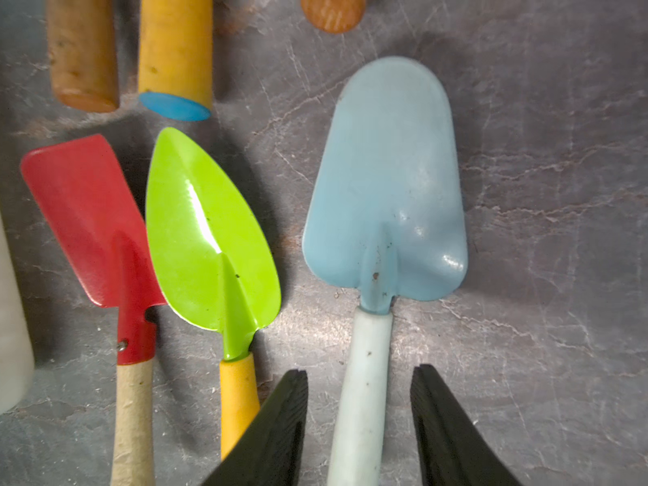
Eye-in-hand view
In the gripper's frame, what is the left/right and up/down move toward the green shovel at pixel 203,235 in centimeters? 8.3 centimetres to the left, 2.5 centimetres up
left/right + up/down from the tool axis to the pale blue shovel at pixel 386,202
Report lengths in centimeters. 0.9 centimetres to the right, 5.2 centimetres up
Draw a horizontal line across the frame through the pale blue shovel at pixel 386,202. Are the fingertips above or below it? below
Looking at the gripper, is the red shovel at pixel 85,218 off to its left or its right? left
